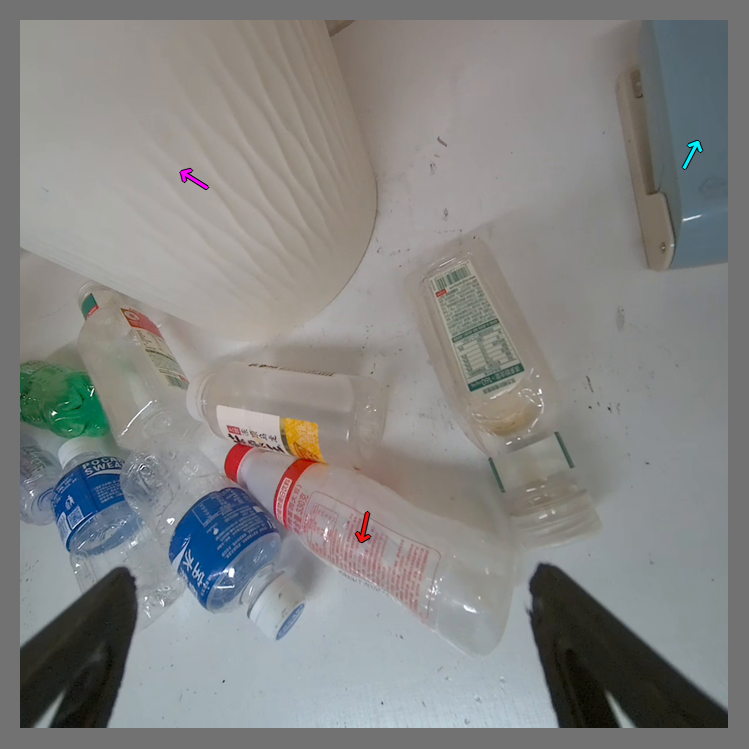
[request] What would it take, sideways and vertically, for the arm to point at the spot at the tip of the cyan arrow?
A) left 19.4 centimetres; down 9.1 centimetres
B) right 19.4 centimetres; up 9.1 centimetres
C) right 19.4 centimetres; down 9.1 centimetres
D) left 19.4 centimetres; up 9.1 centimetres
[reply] B
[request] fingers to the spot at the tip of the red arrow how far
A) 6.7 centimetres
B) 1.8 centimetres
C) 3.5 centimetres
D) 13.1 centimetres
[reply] D
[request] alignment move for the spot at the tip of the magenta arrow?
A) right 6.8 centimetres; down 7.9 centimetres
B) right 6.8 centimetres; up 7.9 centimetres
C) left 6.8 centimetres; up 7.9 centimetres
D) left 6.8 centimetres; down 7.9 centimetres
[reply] C
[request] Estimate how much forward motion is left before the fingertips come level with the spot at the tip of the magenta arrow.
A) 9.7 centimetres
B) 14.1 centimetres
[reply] B
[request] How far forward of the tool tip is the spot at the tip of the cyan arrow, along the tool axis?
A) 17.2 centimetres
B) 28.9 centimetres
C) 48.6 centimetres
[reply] A
